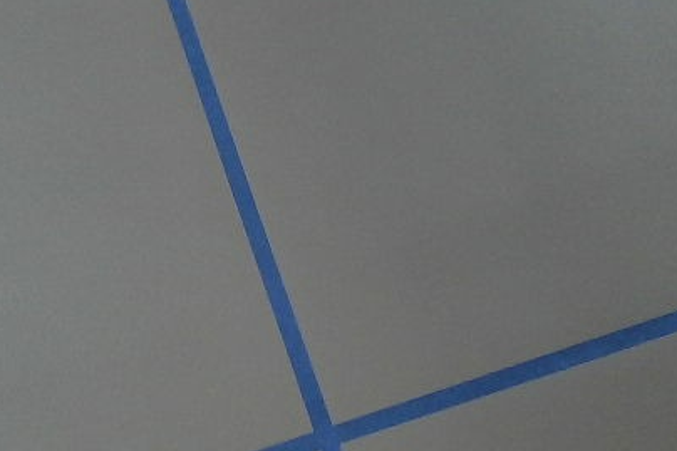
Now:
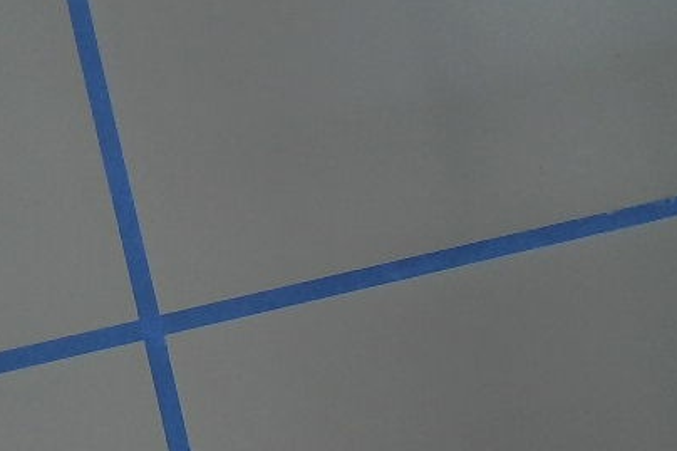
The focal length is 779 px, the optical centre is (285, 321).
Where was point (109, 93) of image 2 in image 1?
[267, 224]
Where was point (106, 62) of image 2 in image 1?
[262, 197]
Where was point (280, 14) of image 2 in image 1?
[417, 129]
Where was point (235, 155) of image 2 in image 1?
[389, 265]
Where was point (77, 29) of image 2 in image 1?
[234, 171]
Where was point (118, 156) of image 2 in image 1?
[280, 280]
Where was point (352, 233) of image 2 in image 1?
[513, 327]
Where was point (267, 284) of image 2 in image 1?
[433, 385]
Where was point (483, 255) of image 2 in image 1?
[652, 334]
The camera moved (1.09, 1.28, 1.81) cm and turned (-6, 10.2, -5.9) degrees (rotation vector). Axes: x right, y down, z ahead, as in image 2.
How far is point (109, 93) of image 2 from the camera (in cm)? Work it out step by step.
Match in image 1: (267, 224)
Lens distortion: small
Corrected for the turn = (267, 224) rotated by (6, -10.2, 5.9) degrees = (139, 128)
Disparity in y = 128 - 93 = 35 px
Pixels from centre = 128 - 321 = -193 px
Depth = (focal length × move down - pixels from centre × move ahead) / disparity = (779 × 1.28 - (-193) × 1.81) / 35 = (997.12 - (-349.33)) / 35 = 1346.45 / 35 = 38.5 cm
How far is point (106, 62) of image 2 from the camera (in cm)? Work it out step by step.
Match in image 1: (262, 197)
Lens distortion: small
Corrected for the turn = (262, 197) rotated by (6, -10.2, 5.9) degrees = (137, 99)
Disparity in y = 99 - 62 = 37 px
Pixels from centre = 99 - 321 = -222 px
Depth = (focal length × move down - pixels from centre × move ahead) / disparity = (779 × 1.28 - (-222) × 1.81) / 37 = (997.12 - (-401.82)) / 37 = 1398.94 / 37 = 37.8 cm
